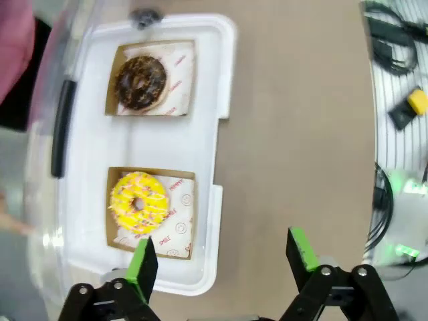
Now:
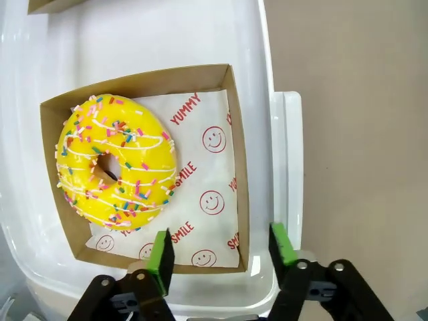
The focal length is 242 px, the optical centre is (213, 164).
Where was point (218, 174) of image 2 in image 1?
[185, 215]
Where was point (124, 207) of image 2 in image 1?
[142, 222]
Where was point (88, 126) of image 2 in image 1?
[134, 185]
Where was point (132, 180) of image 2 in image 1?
[148, 211]
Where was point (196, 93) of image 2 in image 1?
[182, 179]
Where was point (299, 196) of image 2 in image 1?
[218, 230]
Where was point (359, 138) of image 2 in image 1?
[255, 209]
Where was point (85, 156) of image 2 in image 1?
[128, 197]
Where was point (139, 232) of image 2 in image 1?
[144, 236]
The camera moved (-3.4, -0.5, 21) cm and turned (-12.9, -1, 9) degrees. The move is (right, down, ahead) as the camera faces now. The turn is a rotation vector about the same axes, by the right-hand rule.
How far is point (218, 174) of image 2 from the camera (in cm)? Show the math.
In image 1: (185, 215)
Lens distortion: small
Corrected for the turn = (185, 215) rotated by (12.9, 1, -9) degrees = (194, 163)
Disparity in x = 194 - 218 = -24 px
Pixels from centre = 194 - 213 = -19 px
Depth = (focal length · move right - pixels from centre · move ahead) / disparity = (242 · (-3.4) - (-19) · 21) / (-24) = (-822.8 - (-399)) / (-24) = -423.8 / (-24) = 17.7 cm
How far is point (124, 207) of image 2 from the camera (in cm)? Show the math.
In image 1: (142, 222)
Lens distortion: too large to triangulate
Estimated depth ≈ 14.6 cm
